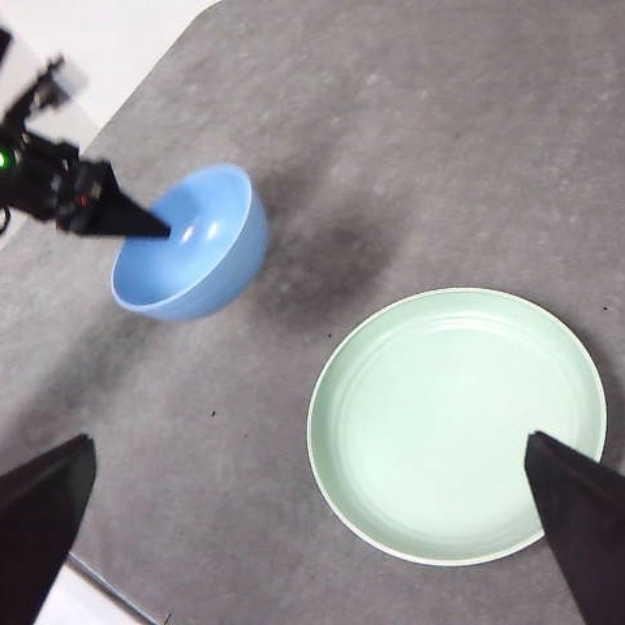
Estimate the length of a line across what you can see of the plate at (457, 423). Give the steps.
Real size ≈ 19.6 cm
Edge pixels: (364, 541), (539, 308)
Size in the image = √((539 − 364)² + (541 − 308)²) = 291 px
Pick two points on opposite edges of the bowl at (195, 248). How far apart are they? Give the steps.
Real size ≈ 12.9 cm
Edge pixels: (146, 316), (250, 179)
Size in the image = √((250 − 146)² + (316 − 179)²) = 172 px
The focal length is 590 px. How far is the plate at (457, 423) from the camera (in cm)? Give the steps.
Distance from the camera = focal length × real size / size in the image = 590 × 19.6 / 291 = 39.7 cm
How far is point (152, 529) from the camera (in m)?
0.464
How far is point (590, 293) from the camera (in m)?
0.425
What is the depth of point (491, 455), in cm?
38.6
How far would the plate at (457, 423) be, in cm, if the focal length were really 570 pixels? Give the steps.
Distance from the camera = focal length × real size / size in the image = 570 × 19.6 / 291 = 38.4 cm
